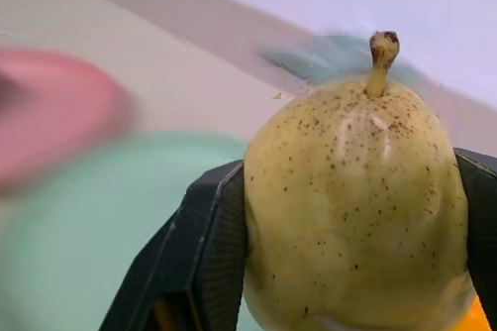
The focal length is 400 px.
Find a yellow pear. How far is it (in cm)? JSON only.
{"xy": [357, 217], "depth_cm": 7.4}
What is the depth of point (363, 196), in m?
0.074
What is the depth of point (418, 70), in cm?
54.1
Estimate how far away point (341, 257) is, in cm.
7.5
